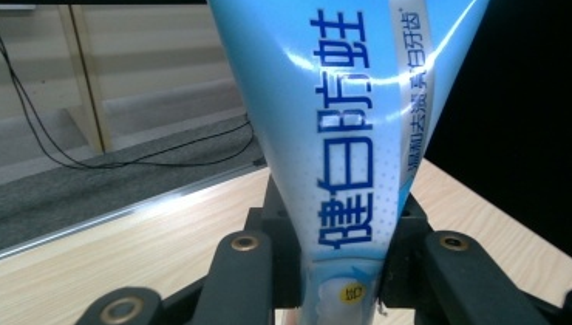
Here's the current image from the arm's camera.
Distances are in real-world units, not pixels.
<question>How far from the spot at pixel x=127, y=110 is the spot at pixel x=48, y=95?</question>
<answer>~20.7 inches</answer>
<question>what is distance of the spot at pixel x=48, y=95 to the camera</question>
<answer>It's about 47.4 inches away.</answer>
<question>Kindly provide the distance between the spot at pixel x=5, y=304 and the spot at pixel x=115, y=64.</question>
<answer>46.7 inches</answer>
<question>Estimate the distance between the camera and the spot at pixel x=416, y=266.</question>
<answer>Around 3.0 inches.</answer>
